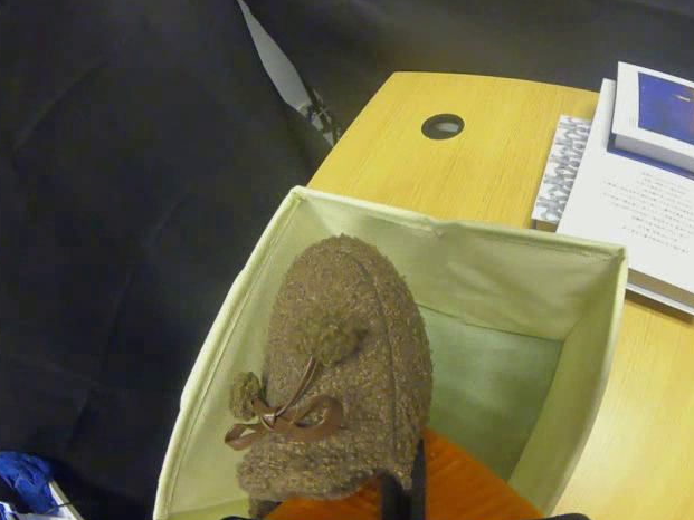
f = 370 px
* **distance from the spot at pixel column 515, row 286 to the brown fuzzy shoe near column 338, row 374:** 14 cm
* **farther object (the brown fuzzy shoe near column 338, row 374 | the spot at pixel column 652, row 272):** The spot at pixel column 652, row 272
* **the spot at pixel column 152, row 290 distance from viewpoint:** 73 cm
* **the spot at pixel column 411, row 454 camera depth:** 10 cm
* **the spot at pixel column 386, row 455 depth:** 10 cm
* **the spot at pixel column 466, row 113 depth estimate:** 46 cm
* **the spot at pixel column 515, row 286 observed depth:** 21 cm
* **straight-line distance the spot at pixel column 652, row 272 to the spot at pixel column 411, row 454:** 23 cm
